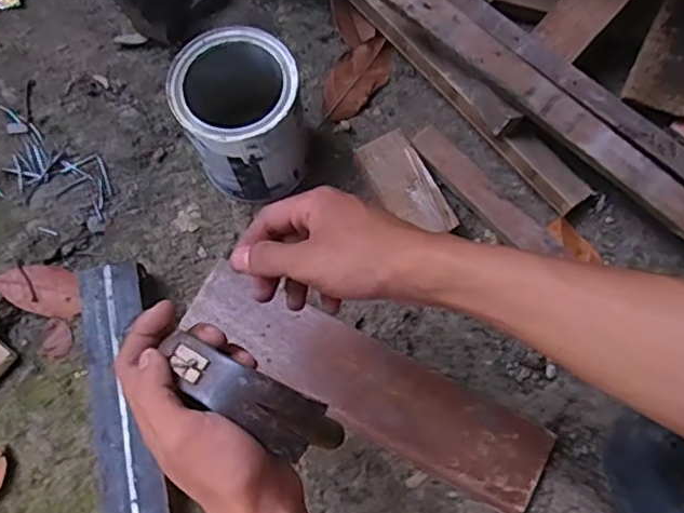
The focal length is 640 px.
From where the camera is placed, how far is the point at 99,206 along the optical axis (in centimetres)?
66.7

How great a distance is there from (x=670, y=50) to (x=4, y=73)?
2.245ft

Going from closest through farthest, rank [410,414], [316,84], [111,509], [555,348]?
[555,348], [111,509], [410,414], [316,84]

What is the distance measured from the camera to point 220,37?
56.6 centimetres

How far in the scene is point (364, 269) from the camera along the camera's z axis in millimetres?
365

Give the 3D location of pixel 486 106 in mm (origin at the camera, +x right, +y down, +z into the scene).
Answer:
(139, -144, 622)

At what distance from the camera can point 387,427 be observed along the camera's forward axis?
1.884 feet

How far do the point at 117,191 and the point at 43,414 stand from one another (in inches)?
9.08

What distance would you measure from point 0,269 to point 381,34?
45.6 centimetres

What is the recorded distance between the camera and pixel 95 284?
58.7 centimetres

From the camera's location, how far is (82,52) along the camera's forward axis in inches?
28.08

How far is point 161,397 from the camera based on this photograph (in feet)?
1.111

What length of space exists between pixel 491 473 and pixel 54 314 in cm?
43.8

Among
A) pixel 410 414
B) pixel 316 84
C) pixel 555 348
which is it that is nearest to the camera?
pixel 555 348

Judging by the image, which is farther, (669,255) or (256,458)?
(669,255)

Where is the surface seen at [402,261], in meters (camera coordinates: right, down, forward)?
(0.034, 0.003, 0.358)

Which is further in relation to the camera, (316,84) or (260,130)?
(316,84)

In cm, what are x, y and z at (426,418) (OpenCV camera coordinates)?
(7.6, 14.7, 57.4)

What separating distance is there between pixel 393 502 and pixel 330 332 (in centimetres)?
16.4

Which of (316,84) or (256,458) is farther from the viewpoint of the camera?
(316,84)

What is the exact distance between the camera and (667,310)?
11.24 inches

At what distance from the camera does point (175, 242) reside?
2.127ft

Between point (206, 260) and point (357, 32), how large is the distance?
0.290m
